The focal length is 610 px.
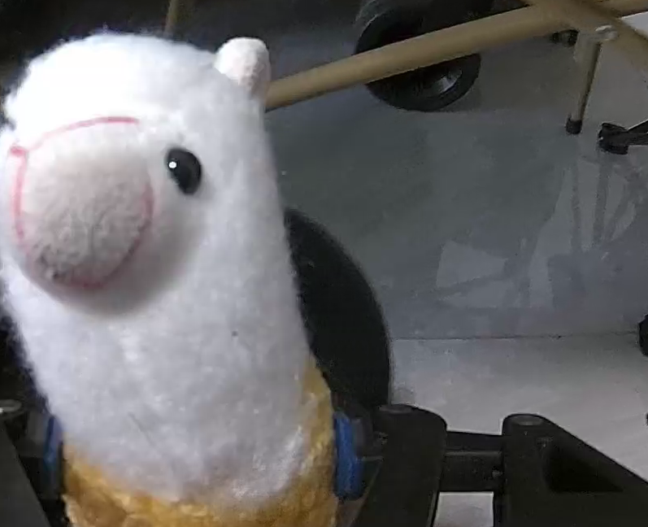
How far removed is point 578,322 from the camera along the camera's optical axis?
594mm

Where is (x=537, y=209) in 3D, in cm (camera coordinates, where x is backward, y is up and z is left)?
(-69.2, 6.1, -25.7)

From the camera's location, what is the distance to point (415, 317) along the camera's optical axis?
0.599m

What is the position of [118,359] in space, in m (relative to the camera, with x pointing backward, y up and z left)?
(-0.077, -0.013, 0.027)

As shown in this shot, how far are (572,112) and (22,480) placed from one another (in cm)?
82.3

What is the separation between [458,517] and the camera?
469mm

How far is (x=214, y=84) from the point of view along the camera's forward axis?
79 millimetres

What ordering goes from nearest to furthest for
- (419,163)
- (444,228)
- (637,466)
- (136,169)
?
(136,169) → (637,466) → (444,228) → (419,163)

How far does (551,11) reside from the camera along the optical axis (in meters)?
0.222

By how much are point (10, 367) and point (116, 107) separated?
290 millimetres

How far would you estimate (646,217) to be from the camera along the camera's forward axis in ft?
2.247

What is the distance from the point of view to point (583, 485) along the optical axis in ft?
0.260

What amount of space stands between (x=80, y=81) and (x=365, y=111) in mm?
758

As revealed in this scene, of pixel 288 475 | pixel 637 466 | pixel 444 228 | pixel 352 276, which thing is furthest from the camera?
pixel 444 228

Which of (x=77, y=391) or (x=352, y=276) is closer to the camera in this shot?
(x=77, y=391)

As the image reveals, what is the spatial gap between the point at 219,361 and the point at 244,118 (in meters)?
0.033

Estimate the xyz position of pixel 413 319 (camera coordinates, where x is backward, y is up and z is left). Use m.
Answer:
(-0.597, -0.055, -0.090)

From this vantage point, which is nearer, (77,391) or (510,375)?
(77,391)

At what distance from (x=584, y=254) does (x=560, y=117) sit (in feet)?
0.820

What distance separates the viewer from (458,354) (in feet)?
1.877

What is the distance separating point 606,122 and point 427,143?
0.956ft

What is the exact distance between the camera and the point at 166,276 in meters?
0.075

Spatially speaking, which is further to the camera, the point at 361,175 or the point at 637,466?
the point at 361,175
